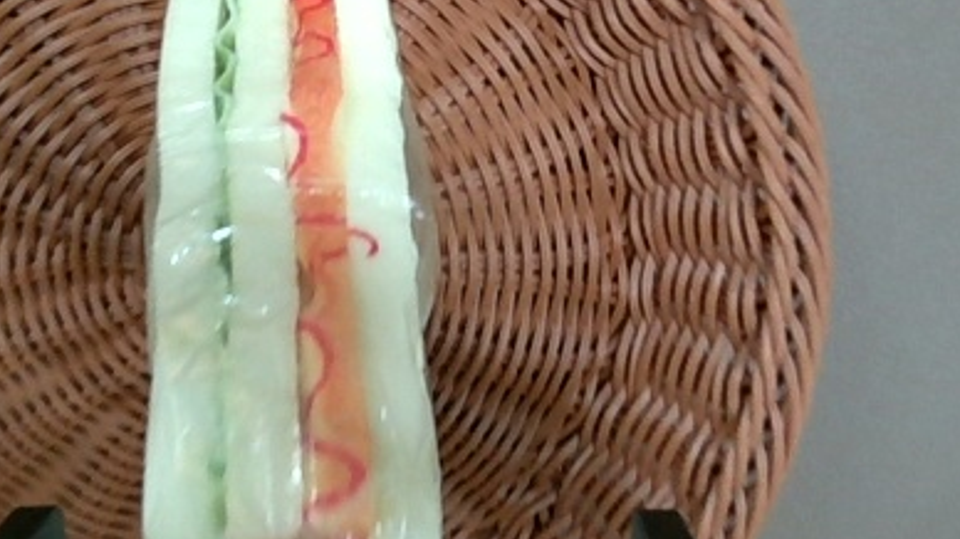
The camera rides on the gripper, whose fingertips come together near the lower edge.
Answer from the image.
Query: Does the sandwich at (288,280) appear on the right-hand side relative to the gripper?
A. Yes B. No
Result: B
